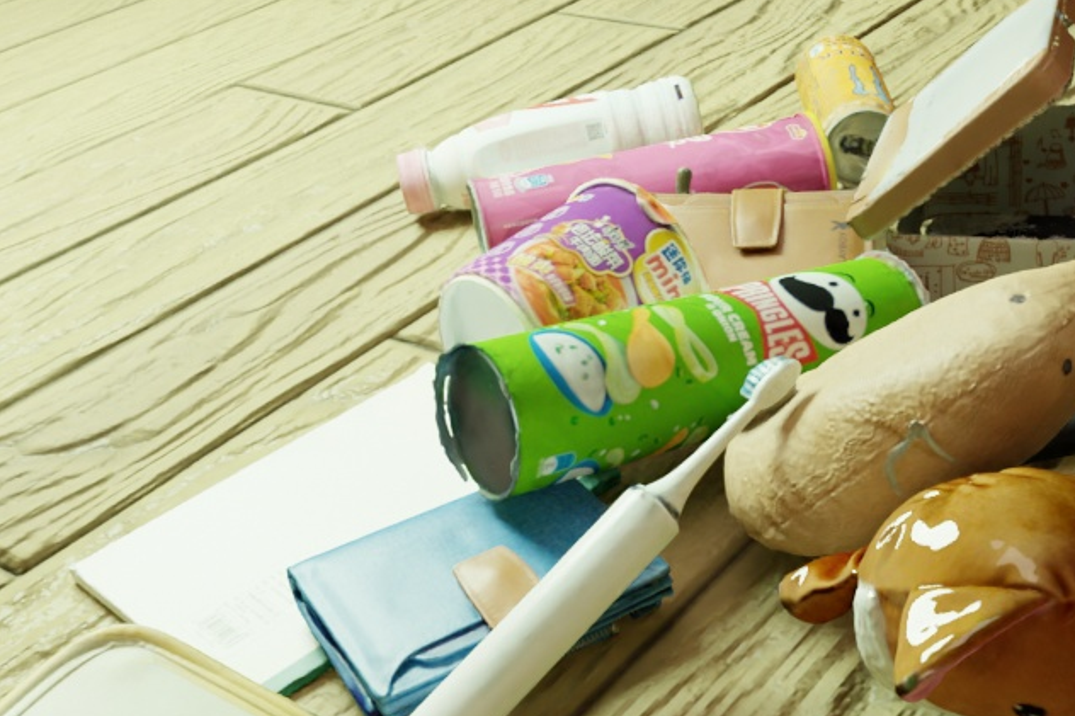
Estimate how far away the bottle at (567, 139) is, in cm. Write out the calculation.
Edges: (400, 189), (696, 94)
Real span parallel to the image plane ≈ 20.2 cm
Span in pixels = √((696 - 400)² + (189 - 94)²) = 311 px
Focal length ≈ 1560 px
Depth = focal length × real span / span in pixels = 1560 × 20.2 / 311 = 101.3 cm
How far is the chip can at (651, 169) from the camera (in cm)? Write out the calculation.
Edges: (473, 211), (827, 148)
Real span parallel to the image plane ≈ 21.3 cm
Span in pixels = √((827 - 473)² + (211 - 148)²) = 360 px
Depth = focal length × real span / span in pixels = 1560 × 21.3 / 360 = 92.3 cm
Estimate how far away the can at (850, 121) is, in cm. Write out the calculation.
Edges: (803, 51), (860, 181)
Real span parallel to the image plane ≈ 9.5 cm
Span in pixels = √((860 - 803)² + (181 - 51)²) = 142 px
Depth = focal length × real span / span in pixels = 1560 × 9.5 / 142 = 104.4 cm
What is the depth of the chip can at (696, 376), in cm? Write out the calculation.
Edges: (435, 413), (926, 300)
Real span parallel to the image plane ≈ 23.0 cm
Span in pixels = √((926 - 435)² + (413 - 300)²) = 504 px
Depth = focal length × real span / span in pixels = 1560 × 23.0 / 504 = 71.2 cm
